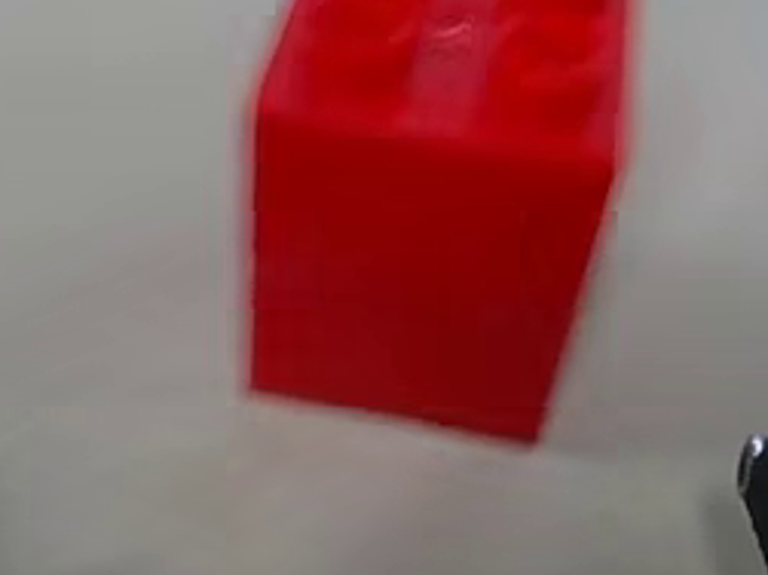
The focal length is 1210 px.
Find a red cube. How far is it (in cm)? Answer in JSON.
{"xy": [442, 105], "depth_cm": 9.7}
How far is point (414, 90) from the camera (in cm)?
9.8
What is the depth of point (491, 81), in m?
0.098
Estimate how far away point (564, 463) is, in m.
0.116
